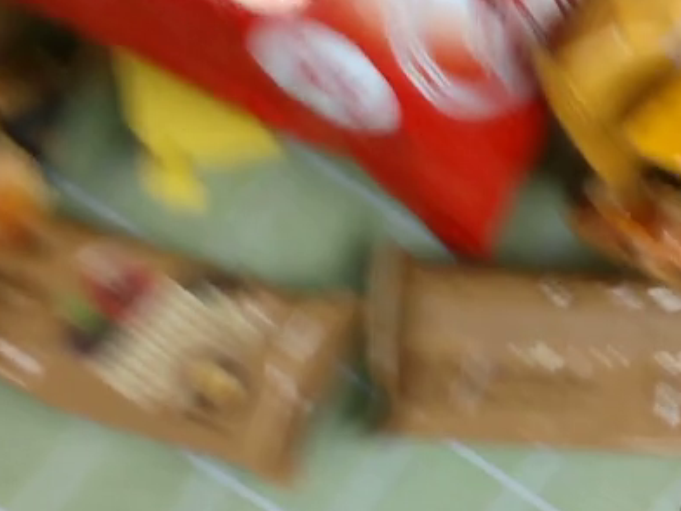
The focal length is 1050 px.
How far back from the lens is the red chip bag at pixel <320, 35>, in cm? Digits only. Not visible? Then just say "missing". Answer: 21.7
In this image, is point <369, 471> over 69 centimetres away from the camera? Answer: No
